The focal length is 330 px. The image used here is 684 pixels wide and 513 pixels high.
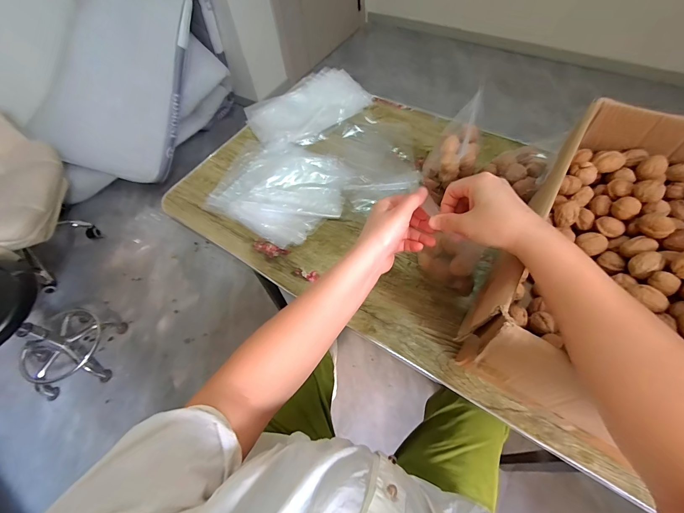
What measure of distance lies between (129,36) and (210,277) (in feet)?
3.52

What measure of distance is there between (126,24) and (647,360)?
1888mm

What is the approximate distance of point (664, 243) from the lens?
43.1 centimetres

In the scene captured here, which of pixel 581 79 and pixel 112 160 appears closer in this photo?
pixel 112 160

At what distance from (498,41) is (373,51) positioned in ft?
2.68

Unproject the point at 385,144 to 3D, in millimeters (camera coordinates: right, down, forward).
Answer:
(97, -250, 726)

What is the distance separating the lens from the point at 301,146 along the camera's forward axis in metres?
0.73

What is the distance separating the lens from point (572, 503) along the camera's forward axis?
917 millimetres

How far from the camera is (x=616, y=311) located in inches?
9.93

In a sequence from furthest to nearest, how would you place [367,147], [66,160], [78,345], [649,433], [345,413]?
[66,160] → [78,345] → [345,413] → [367,147] → [649,433]

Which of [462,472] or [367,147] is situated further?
[367,147]

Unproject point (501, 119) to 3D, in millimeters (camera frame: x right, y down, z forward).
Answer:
(821, -708, 1679)

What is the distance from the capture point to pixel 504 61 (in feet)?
7.14

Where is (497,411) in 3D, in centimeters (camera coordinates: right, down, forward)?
(20.9, 20.9, 43.9)

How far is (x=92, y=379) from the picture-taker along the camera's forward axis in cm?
138.8

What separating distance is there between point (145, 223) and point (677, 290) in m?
1.82

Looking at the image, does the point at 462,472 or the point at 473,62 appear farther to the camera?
the point at 473,62

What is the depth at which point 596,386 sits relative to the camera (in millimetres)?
256

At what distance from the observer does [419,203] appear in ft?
1.31

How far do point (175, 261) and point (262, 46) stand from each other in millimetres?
1221

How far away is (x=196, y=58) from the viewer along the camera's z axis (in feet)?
4.91

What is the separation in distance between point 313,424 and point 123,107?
1.62 m

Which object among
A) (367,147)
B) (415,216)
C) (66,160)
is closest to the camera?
(415,216)
